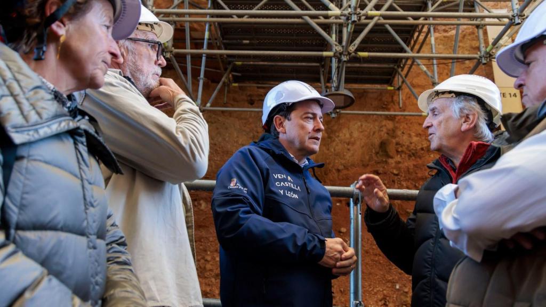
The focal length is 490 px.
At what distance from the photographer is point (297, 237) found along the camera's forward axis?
235cm

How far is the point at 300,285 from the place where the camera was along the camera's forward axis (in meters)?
2.39

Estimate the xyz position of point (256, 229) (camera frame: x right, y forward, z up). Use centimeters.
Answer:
(-8, 231, -36)

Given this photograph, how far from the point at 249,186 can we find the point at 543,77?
54.7 inches

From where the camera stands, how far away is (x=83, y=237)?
1.21 m

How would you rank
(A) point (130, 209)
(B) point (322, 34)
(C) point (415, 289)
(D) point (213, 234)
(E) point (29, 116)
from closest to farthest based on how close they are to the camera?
(E) point (29, 116)
(A) point (130, 209)
(C) point (415, 289)
(B) point (322, 34)
(D) point (213, 234)

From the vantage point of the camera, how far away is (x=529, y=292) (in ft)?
4.59

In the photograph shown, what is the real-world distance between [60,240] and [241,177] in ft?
4.72

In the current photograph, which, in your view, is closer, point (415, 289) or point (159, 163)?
point (159, 163)

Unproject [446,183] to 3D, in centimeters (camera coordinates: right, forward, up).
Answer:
(95, 267, -16)

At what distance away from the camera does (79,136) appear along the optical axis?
129 centimetres

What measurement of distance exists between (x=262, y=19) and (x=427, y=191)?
14.7ft

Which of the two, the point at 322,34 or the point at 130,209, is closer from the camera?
the point at 130,209

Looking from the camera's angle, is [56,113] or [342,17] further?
[342,17]

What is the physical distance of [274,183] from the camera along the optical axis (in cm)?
261

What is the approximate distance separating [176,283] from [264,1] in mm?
5640

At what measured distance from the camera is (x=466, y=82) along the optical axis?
10.2 ft

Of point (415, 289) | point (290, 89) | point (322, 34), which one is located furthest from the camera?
point (322, 34)

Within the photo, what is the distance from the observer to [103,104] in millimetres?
1818

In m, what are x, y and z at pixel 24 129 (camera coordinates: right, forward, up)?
(-0.54, 1.07, 0.05)

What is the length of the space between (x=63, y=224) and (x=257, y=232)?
1259 mm

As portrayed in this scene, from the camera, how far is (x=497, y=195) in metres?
1.39

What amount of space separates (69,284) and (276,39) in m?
7.15
